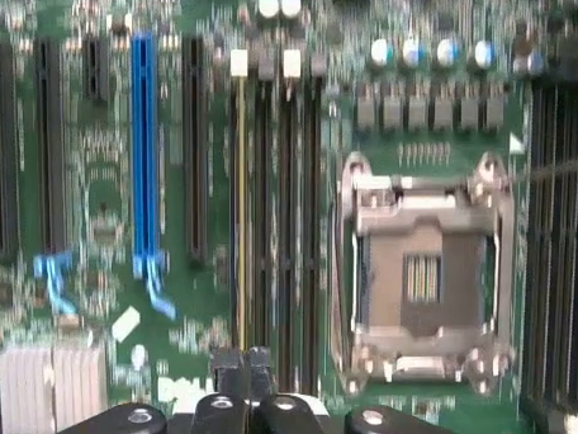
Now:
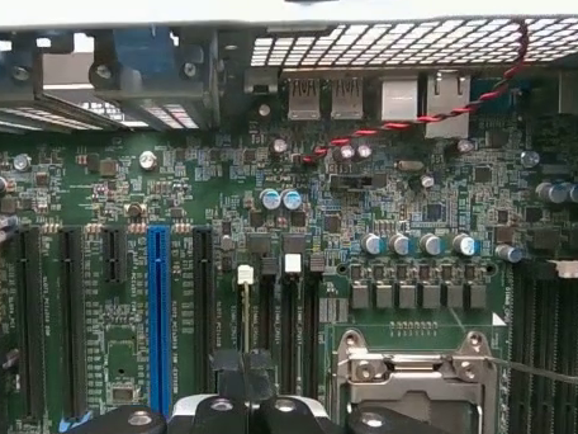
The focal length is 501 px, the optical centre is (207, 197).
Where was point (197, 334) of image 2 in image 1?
[186, 164]
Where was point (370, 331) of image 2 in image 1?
[377, 157]
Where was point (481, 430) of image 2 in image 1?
[497, 265]
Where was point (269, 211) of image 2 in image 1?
[265, 21]
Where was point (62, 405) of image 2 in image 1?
[38, 245]
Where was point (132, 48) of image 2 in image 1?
out of view
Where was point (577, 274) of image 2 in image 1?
out of view
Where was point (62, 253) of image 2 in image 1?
[38, 68]
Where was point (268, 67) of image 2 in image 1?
out of view
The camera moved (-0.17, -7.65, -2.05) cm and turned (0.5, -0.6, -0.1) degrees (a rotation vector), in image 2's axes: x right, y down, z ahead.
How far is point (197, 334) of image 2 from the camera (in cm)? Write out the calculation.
Match in image 1: (186, 164)
Lens distortion: small
With the camera's turn undone = (186, 164) rotated by (-0.5, 0.6, 0.1) degrees = (191, 168)
Shift in y = 168 - 334 = -166 px
Pixels from centre = 168 - 197 = -29 px
Depth = (focal length * move down - pixels from centre * move ahead) / shift = (501 * (-7.65) - (-29) * (-2.05)) / (-166) = (-3832.65 - 59.45) / (-166) = -3892.1 / (-166) = 23.4 cm
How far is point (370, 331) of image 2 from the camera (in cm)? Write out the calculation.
Match in image 1: (377, 157)
Lens distortion: small
With the camera's turn undone = (377, 157) rotated by (-0.5, 0.6, 0.1) degrees = (383, 162)
Shift in y = 162 - 331 = -169 px
Pixels from centre = 162 - 197 = -35 px
Depth = (focal length * move down - pixels from centre * move ahead) / shift = (501 * (-7.65) - (-35) * (-2.05)) / (-169) = (-3832.65 - 71.75) / (-169) = -3904.4 / (-169) = 23.1 cm
